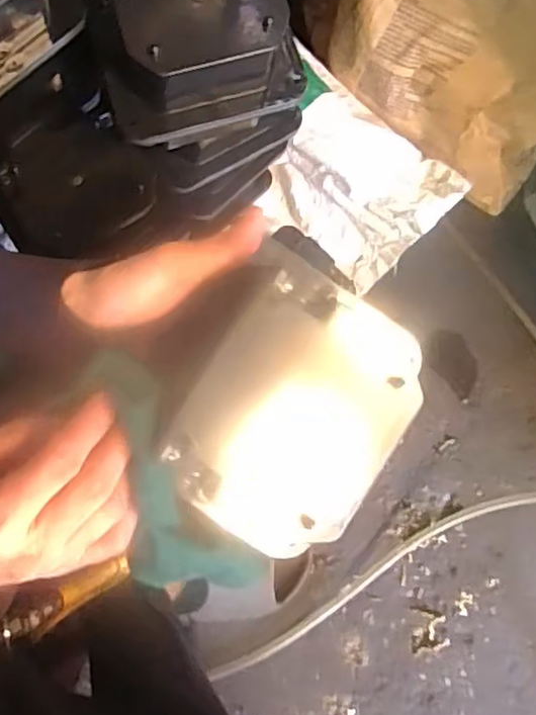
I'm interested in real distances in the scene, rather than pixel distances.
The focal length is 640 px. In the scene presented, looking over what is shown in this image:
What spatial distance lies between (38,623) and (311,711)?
44.6cm

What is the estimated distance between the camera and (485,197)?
0.899m

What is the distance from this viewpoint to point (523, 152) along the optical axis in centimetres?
86.5

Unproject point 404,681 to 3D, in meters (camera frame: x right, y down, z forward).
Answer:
(0.147, 0.375, 0.859)

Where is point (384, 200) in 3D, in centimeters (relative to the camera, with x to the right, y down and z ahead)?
(13.8, -20.6, 82.3)

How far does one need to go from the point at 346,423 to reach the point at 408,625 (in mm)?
635

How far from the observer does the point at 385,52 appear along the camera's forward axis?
0.790m

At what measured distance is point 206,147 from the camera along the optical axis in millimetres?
575

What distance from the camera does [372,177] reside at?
2.698ft

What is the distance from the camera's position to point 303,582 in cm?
83.2

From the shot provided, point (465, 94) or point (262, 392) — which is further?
point (465, 94)

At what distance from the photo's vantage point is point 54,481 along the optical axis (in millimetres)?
296

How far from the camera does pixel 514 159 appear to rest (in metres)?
0.859

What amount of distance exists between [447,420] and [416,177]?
0.325m

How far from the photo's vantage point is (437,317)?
36.81 inches

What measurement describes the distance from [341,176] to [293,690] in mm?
622

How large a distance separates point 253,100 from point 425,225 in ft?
1.374

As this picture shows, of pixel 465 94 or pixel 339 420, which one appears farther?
pixel 465 94

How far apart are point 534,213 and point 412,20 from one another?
1.135 feet

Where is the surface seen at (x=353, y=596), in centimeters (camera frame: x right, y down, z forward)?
(8.9, 27.6, 83.9)
